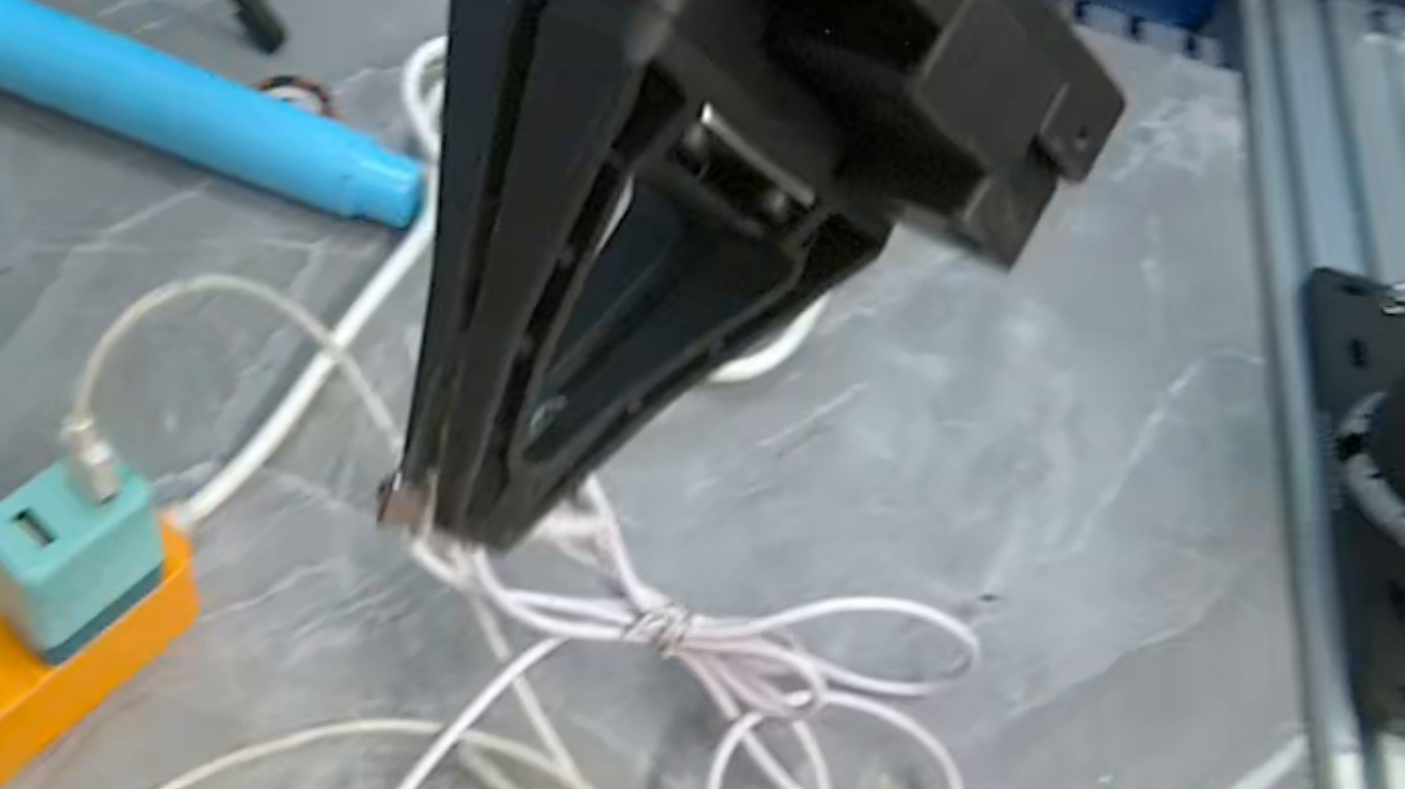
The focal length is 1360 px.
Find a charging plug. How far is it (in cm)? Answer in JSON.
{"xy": [73, 551], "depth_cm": 34.4}
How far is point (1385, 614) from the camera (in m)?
0.48
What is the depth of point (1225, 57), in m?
0.71
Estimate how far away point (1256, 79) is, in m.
0.67
